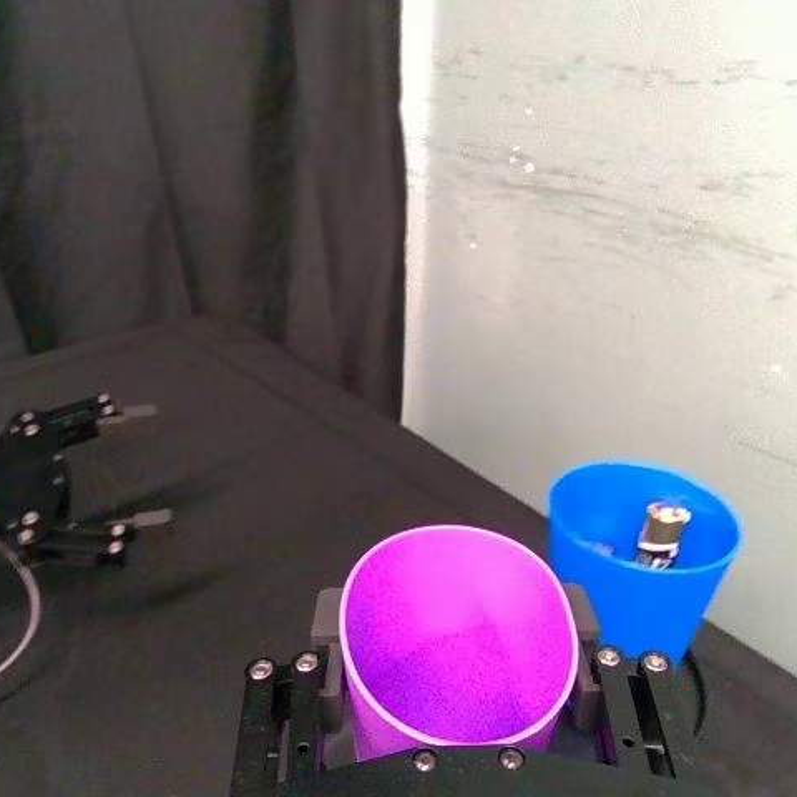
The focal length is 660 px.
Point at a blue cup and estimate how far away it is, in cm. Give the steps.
Location: (646, 573)
Edges: (548, 513), (714, 596)
Size in the image = sqrt((714 - 548)^2 + (596 - 513)^2) = 186 px
Physical size: about 5.8 cm
Distance = focal length * physical size / size in the image = 660 * 5.8 / 186 = 20.6 cm
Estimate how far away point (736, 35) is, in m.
0.55
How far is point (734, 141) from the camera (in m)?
0.58
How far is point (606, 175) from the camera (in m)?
0.68
